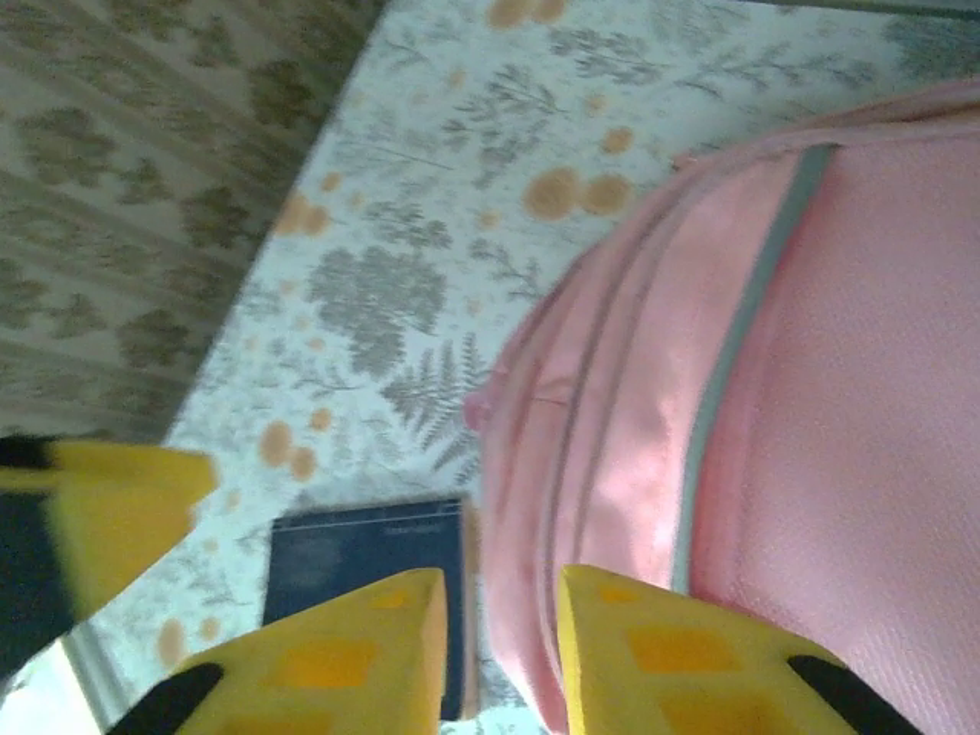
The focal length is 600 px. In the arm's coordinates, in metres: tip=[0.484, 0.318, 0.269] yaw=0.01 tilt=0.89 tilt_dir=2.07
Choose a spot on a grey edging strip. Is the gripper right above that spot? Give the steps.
Grey edging strip: at (815, 160)
Spot straight below the gripper: (682, 576)
Offset right in the image ≈ 0.061 m
Offset up in the image ≈ 0.143 m
Image right, in the arm's axes = (cos(yaw), sin(yaw)) = (cos(0.01), sin(0.01)) = (1.000, 0.010)
Image up, in the arm's axes = (-sin(yaw), cos(yaw)) = (-0.010, 1.000)
Move = offset right × image right + offset up × image up = 0.061 × (1.000, 0.010) + 0.143 × (-0.010, 1.000) = (0.060, 0.144) m
Goal = tip + move = (0.484, 0.318) + (0.060, 0.144) = (0.544, 0.462) m
Distance to move = √(0.060² + 0.144²) = 0.156 m
Lined up (within 0.02 m)? 0.156 ≥ 0.02, so no
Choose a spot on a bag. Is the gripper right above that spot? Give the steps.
Bag: at (729, 417)
Spot straight below the gripper: (682, 576)
Offset right in the image ≈ 0.020 m
Offset up in the image ≈ 0.050 m
Image right, in the arm's axes = (cos(yaw), sin(yaw)) = (cos(0.01), sin(0.01)) = (1.000, 0.010)
Image up, in the arm's axes = (-sin(yaw), cos(yaw)) = (-0.010, 1.000)
Move = offset right × image right + offset up × image up = 0.020 × (1.000, 0.010) + 0.050 × (-0.010, 1.000) = (0.019, 0.050) m
Goal = tip + move = (0.484, 0.318) + (0.019, 0.050) = (0.503, 0.368) m
Distance to move = √(0.019² + 0.050²) = 0.053 m
Lined up (within 0.02 m)? 0.053 ≥ 0.02, so no
